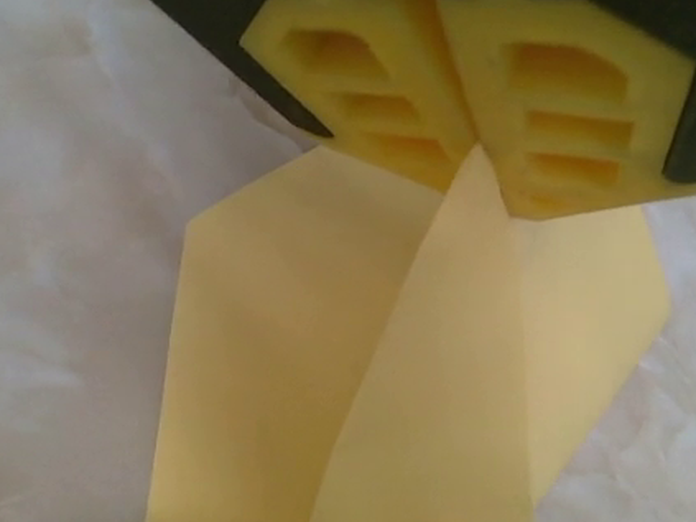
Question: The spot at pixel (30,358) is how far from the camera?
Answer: Around 11.2 centimeters.

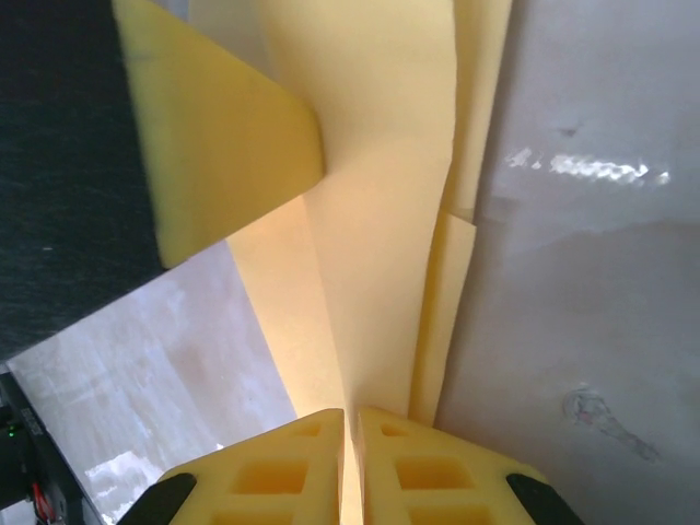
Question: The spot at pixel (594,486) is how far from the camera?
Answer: Around 6.7 centimeters.

